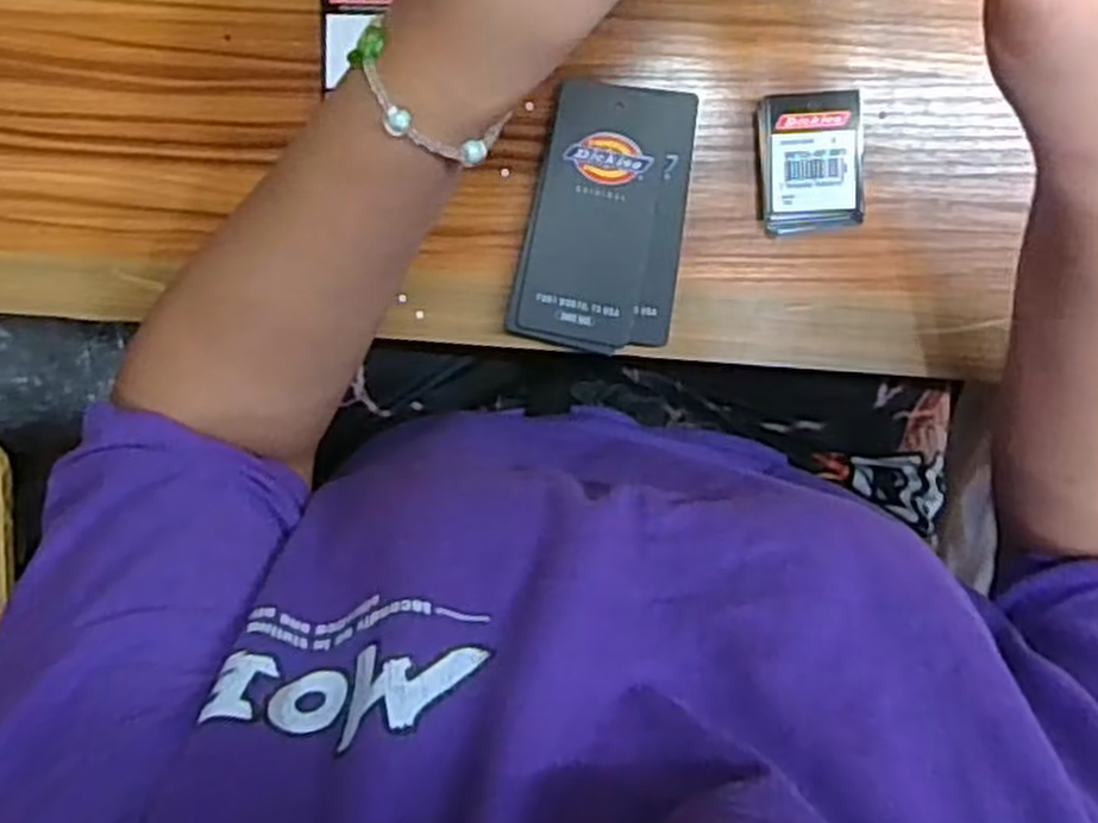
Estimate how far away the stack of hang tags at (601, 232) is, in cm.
40.6
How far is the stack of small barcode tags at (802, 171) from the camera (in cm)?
39.9
